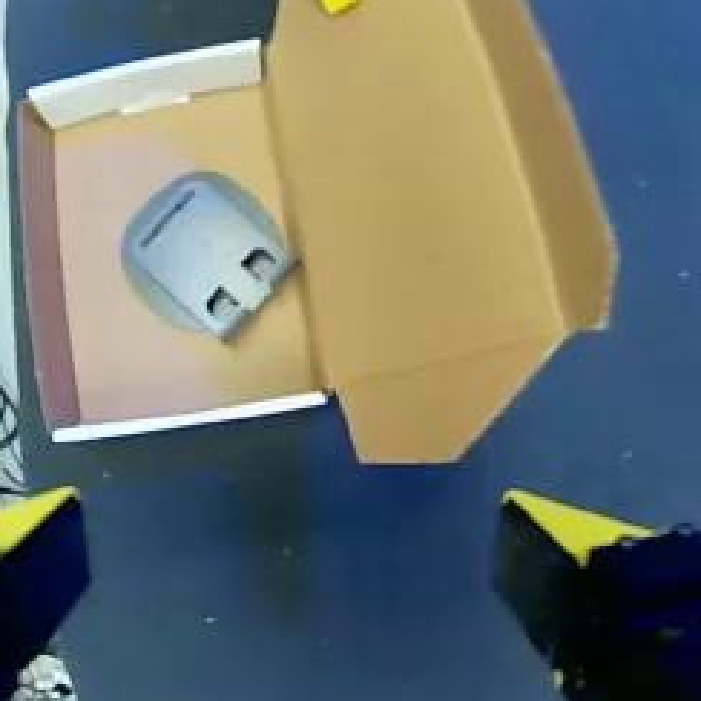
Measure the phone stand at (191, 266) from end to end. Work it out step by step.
Real span ~ 8.1 cm
Edges: (153, 305), (257, 202)
Span in the image = sqrt((257 - 153)**2 + (305 - 202)**2) = 146 px
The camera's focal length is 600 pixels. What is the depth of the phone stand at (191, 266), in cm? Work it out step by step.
Distance from the camera = focal length * real span / span in the image = 600 * 8.1 / 146 = 33.3 cm
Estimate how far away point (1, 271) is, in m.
1.049
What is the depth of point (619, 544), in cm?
7.9
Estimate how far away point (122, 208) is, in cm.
34.8
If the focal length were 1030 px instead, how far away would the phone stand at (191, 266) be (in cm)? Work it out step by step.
Distance from the camera = focal length * real span / span in the image = 1030 * 8.1 / 146 = 57.1 cm
